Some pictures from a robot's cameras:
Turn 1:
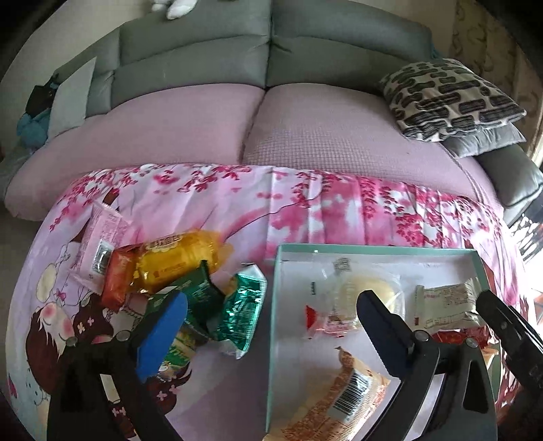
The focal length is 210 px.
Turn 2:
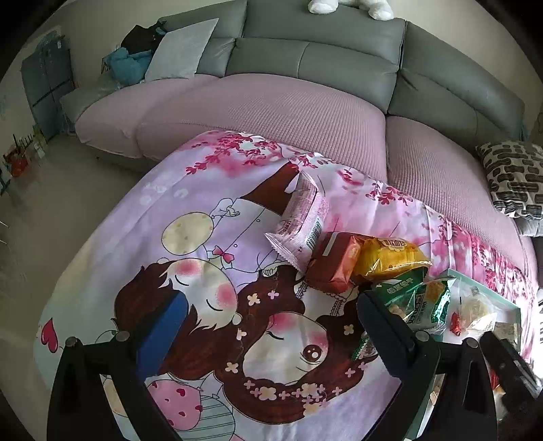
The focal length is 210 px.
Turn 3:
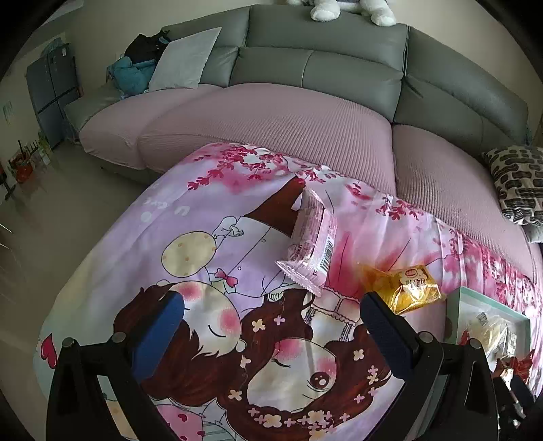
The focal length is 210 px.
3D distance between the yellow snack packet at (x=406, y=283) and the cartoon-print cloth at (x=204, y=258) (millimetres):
214
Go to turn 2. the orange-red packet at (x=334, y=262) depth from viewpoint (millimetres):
196
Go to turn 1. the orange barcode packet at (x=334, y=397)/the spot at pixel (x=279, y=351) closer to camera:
orange barcode packet at (x=334, y=397)
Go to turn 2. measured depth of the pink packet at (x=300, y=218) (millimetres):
213
